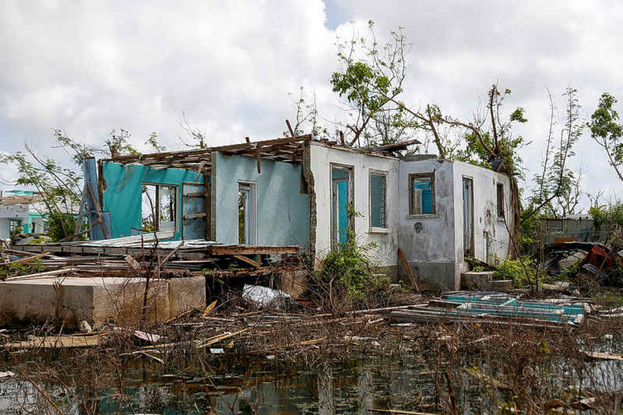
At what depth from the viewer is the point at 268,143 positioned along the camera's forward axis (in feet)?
44.7

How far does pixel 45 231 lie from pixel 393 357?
76.5 ft

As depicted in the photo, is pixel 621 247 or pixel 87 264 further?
pixel 621 247

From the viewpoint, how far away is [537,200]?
22719 millimetres

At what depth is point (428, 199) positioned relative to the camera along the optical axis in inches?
679

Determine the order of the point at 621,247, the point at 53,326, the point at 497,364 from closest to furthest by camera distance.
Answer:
1. the point at 497,364
2. the point at 53,326
3. the point at 621,247

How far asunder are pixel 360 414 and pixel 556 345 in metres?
2.52

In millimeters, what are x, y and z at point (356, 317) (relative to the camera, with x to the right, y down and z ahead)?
(741, 1832, 9953)

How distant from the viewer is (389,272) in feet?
49.8

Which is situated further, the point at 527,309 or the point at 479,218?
the point at 479,218

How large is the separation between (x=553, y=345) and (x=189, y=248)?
6831 millimetres

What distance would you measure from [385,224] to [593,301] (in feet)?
17.5

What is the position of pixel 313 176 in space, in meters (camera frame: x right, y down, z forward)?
(0.05, -0.70, 13.25)

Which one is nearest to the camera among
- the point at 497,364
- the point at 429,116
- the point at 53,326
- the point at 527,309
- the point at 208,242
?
the point at 497,364

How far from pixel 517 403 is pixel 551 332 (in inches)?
120

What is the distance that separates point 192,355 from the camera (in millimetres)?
7395

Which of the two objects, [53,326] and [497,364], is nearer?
[497,364]

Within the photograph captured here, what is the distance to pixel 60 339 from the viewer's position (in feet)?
25.2

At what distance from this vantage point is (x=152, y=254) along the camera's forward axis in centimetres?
923

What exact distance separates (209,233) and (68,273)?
6.83 meters

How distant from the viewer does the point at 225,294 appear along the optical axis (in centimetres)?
1128

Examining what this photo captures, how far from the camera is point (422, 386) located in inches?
233

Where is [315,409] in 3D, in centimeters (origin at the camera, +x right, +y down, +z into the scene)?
(3, 177, 524)
